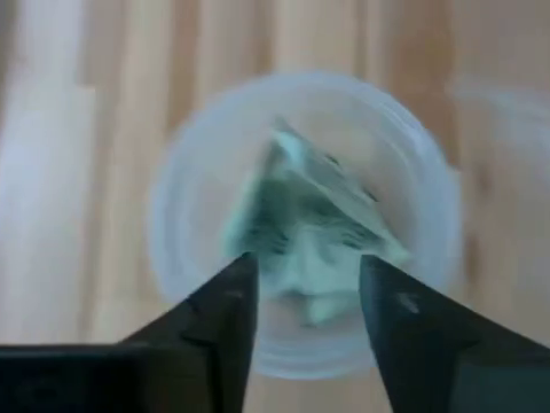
Range to the bin at [187, 149] in millimeters? Leave out the unit. 197
Which one is farther, camera-wise: the spot at pixel [232, 109] or the spot at pixel [492, 194]? spot at pixel [232, 109]
What's the distance to the spot at pixel [380, 197] from the camera position in millimeters? Leave out the unit. 177
How far back from the spot at pixel [222, 273] is the spot at pixel [340, 391] along the optical axis in millimeters? Leave out the unit. 73
Find the distance between the spot at pixel [211, 270] and the camera. In millimeters, please. Leave out the unit. 182
What's the camera depth reading for the spot at pixel [456, 147] in millimeters? Leave out the unit. 176
need distance the bin at [187, 149] to the spot at pixel [211, 270]
In millimeters, please. Leave out the unit. 65
